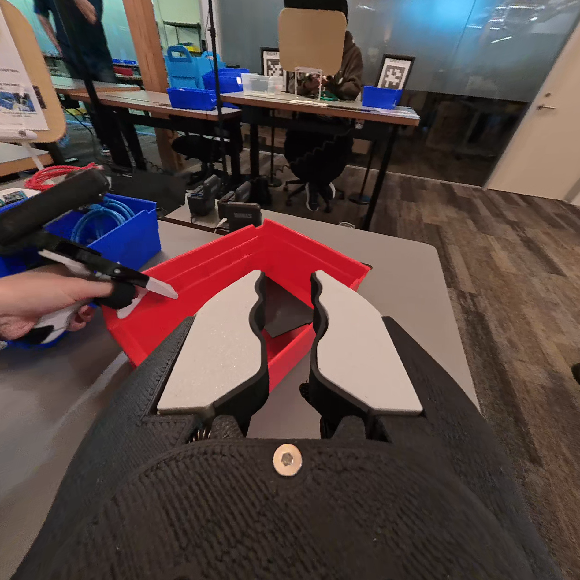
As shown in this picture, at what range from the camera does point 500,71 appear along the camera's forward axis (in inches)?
103.12

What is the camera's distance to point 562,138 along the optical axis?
110.02 inches

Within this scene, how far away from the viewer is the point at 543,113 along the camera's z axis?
2.713 meters

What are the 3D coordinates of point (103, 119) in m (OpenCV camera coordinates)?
(-1.387, -1.274, 1.840)

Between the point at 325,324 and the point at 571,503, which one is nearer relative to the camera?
the point at 325,324

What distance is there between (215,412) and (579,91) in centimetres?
442.5

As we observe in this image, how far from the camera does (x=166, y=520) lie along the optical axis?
0.042m

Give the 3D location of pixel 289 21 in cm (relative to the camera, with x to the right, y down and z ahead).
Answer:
(0.1, -133.8, 122.5)

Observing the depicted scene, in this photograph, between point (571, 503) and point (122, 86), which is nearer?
point (571, 503)

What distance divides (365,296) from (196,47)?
181.57 inches

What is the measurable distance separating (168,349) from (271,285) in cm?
38.0

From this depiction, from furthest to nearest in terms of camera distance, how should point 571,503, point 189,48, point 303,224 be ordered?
point 189,48 → point 571,503 → point 303,224

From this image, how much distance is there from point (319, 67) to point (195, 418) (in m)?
1.779

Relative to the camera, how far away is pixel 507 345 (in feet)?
4.351

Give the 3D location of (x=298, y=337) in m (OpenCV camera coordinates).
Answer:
(0.010, 0.051, 0.261)

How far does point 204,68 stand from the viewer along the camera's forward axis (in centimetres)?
183.6

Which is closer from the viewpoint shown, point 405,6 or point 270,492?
point 270,492

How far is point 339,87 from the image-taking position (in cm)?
161.9

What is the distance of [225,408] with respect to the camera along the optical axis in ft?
0.214

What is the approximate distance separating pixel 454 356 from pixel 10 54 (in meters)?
0.988

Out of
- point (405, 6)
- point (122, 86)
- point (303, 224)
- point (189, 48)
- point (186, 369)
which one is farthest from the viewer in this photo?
point (189, 48)

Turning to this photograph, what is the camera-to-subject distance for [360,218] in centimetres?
235.7

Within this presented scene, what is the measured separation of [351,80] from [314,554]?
7.231 ft
